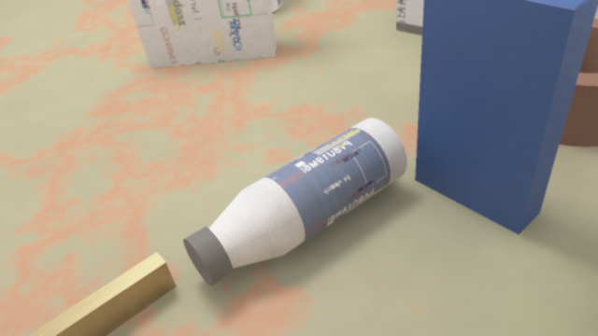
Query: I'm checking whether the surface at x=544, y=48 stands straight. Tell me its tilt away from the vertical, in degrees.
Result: approx. 0°
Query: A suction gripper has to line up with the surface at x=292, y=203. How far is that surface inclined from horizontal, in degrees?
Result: approx. 42°
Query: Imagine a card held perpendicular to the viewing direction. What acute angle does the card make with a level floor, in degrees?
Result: approx. 51°
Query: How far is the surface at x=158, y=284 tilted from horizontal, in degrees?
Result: approx. 90°
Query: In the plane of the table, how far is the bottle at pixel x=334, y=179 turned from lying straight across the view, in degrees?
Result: approx. 38°
